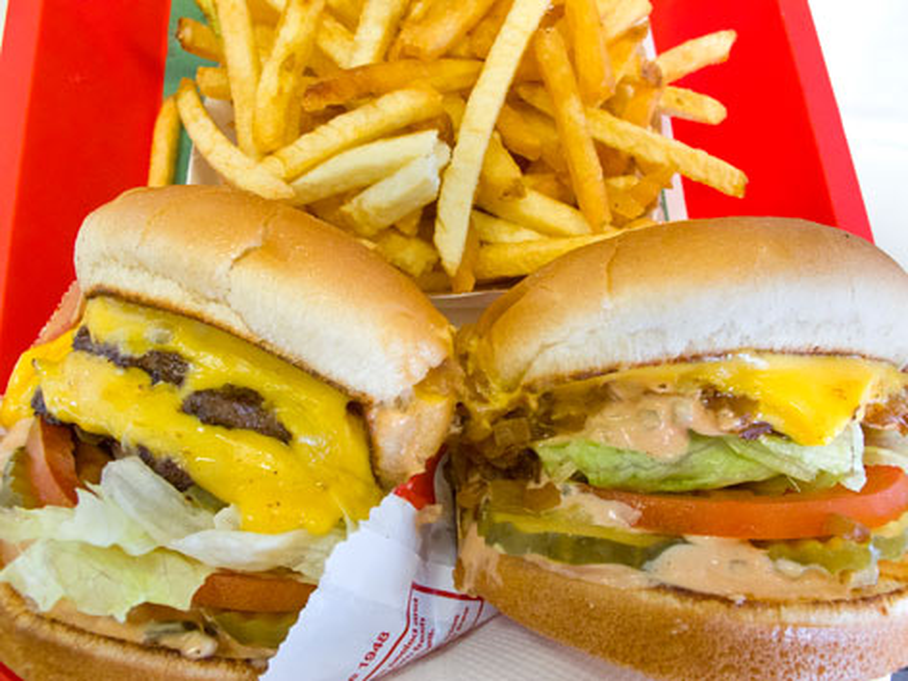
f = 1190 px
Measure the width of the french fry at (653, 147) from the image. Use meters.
0.009 m.
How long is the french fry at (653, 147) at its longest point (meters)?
0.080 m.
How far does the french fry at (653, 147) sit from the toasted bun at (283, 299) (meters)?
0.154 m.
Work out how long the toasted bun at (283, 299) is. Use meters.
0.100 m.
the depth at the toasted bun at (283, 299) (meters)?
0.292 m.
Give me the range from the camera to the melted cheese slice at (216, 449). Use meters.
0.291 m.
